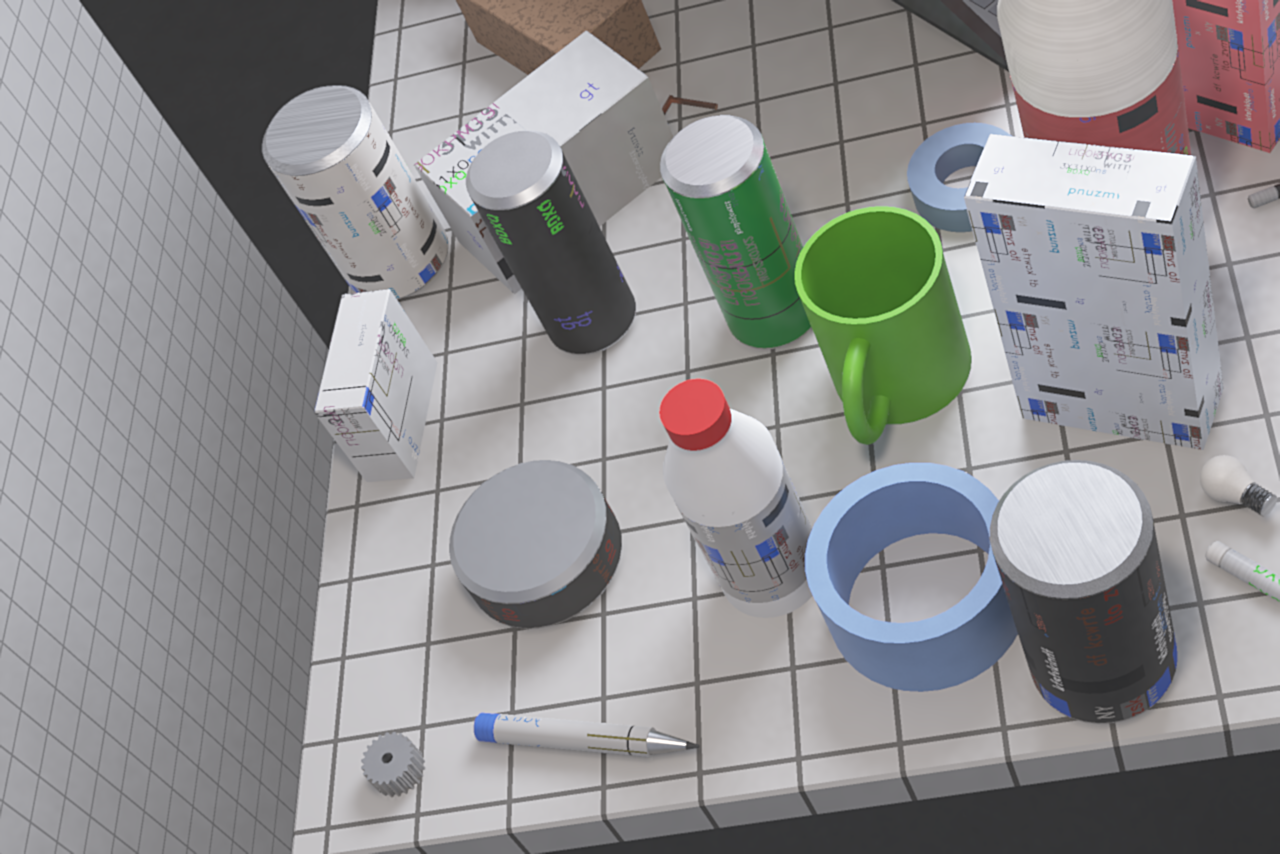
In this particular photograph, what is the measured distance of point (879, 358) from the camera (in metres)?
0.96

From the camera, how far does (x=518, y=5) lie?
1203 millimetres

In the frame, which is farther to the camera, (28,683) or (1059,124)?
(28,683)

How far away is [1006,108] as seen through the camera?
1.10 m

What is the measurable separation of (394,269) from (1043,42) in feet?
1.42

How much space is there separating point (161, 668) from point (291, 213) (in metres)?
1.19

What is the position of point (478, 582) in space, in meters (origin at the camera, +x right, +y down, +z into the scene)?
(-0.081, 0.078, 0.981)

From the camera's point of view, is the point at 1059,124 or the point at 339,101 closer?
the point at 1059,124

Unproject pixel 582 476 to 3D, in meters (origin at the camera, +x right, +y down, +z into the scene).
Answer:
(-0.029, 0.025, 1.000)

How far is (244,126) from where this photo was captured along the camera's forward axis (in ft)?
9.19

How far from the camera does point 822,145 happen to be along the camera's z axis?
1128mm

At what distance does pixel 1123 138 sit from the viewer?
0.89m

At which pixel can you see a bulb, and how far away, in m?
(1235, 485), 0.902 m

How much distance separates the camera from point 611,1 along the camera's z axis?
117.8 cm

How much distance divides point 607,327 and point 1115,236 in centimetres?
33.0

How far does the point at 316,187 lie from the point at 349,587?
221 mm

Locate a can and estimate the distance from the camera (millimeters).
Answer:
(1086, 589), 780 millimeters

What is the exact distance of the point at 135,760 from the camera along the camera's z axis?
1.52 metres
